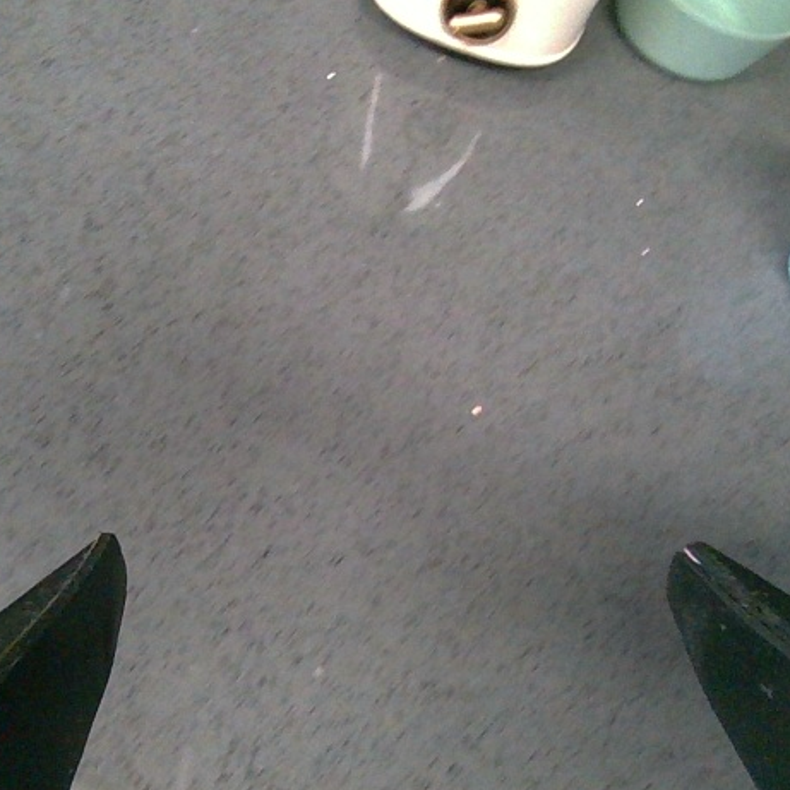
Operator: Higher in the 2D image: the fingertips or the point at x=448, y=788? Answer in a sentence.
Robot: In the 2D image, the fingertips appear higher than the point at x=448, y=788.
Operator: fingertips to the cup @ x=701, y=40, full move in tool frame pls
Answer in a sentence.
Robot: The fingertips will meet the cup @ x=701, y=40 after a gripper-frame move of 20.8 cm to the right, 6.3 cm up and 37.4 cm forward.
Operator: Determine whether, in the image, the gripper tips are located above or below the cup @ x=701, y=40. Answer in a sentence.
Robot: In the image, the gripper tips are below the cup @ x=701, y=40.
